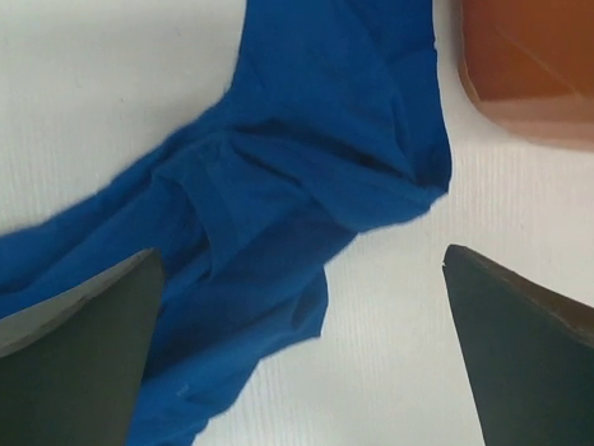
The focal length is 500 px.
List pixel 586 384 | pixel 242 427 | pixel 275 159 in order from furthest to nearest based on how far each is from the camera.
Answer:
pixel 242 427 > pixel 275 159 > pixel 586 384

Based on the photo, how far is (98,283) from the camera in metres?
0.116

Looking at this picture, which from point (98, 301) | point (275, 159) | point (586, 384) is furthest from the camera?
point (275, 159)

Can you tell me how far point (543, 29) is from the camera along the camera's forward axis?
211 mm

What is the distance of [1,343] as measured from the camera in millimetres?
82

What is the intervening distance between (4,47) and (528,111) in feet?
0.967

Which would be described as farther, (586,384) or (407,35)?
(407,35)

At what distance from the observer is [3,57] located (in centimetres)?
28.5

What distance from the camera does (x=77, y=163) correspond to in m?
0.301

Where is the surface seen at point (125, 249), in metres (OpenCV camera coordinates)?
(-0.099, 0.015, 0.291)

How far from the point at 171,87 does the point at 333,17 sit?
0.106 meters

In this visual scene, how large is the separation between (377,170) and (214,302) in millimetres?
121

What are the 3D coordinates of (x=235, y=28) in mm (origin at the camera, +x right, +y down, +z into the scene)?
(-38, -120, 301)

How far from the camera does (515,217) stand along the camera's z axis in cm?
35.0

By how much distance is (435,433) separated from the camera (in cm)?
36.6

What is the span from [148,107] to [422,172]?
6.82 inches

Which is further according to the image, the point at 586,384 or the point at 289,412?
the point at 289,412

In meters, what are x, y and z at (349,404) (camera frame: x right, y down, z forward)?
(0.037, 0.125, 0.351)

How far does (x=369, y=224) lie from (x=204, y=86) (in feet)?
0.432

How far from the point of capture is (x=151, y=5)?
29.2 cm

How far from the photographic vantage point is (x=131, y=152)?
305mm

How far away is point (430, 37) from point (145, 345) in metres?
0.264

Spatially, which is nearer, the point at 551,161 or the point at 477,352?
the point at 477,352
